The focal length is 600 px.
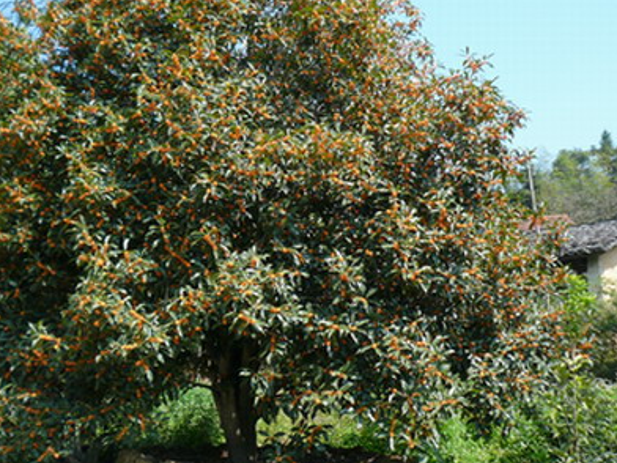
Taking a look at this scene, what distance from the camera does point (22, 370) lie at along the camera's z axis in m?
4.90

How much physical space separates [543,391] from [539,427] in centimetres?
68

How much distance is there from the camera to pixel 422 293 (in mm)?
5271

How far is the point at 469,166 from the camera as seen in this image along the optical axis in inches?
222

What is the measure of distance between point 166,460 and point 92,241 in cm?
285

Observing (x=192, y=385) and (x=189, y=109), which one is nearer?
(x=189, y=109)

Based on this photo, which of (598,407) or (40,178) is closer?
(40,178)

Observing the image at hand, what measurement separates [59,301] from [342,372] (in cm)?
259

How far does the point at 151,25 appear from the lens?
538 centimetres

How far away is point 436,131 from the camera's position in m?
5.51

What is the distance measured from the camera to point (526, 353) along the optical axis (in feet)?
17.8

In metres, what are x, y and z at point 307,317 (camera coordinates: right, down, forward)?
(-0.01, 0.65, 4.65)

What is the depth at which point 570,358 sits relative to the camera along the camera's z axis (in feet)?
19.1

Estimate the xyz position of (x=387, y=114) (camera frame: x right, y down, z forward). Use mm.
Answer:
(730, -1088, 5537)

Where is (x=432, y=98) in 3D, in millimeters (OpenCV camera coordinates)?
(1159, -1259, 5666)

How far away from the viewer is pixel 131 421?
16.3ft

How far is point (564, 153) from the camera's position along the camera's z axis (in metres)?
62.9

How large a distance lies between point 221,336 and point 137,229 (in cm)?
137

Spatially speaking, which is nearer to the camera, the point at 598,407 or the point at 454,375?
the point at 454,375

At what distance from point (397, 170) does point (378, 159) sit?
27 centimetres

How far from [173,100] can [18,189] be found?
1.49 m
